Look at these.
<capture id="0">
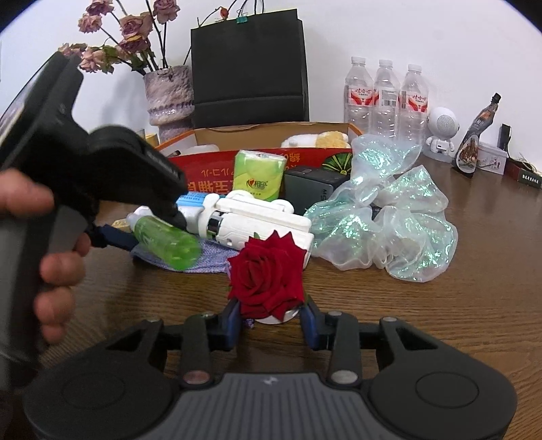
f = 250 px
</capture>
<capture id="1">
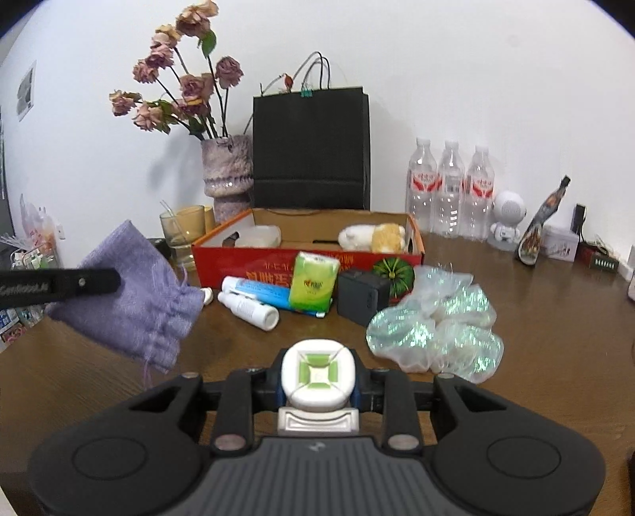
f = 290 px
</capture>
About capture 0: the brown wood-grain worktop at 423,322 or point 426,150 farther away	point 426,150
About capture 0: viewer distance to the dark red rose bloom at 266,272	5 inches
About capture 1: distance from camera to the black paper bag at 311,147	23 inches
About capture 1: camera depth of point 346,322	14 inches
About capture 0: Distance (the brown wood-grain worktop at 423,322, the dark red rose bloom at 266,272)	5 inches
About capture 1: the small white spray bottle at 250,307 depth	13 inches
